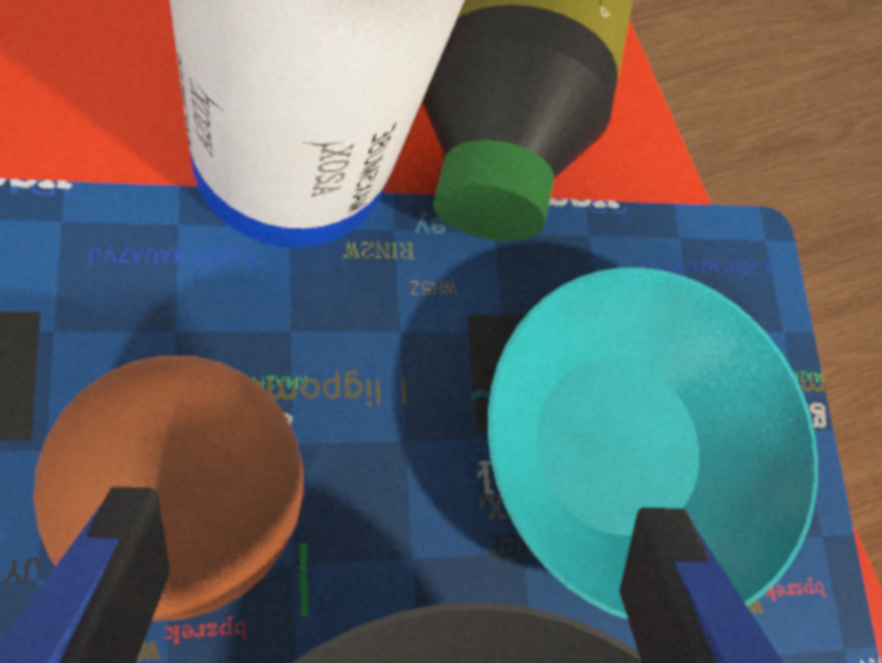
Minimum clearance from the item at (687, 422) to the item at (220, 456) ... 47mm
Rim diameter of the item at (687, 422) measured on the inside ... 90mm
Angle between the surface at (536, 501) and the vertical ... 47 deg
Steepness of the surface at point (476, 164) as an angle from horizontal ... 35 deg
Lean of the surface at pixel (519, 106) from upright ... 57 deg
